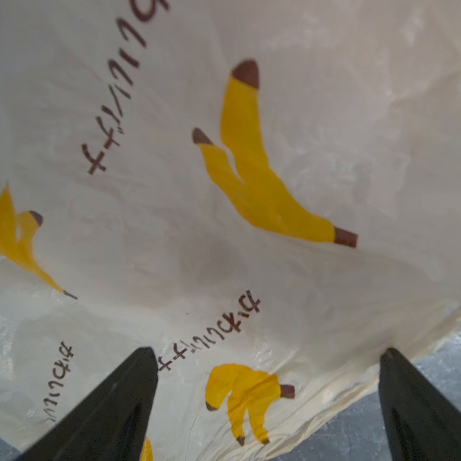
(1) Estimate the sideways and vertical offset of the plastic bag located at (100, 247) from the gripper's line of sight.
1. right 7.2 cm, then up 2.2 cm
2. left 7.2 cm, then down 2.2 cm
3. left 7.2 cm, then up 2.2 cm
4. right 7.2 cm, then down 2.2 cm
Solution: 3
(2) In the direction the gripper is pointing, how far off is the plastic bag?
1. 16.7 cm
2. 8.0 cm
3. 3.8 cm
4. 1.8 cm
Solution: 3
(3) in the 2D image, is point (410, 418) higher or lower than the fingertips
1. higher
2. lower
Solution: 2
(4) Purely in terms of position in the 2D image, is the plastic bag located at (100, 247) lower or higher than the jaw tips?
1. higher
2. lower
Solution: 1
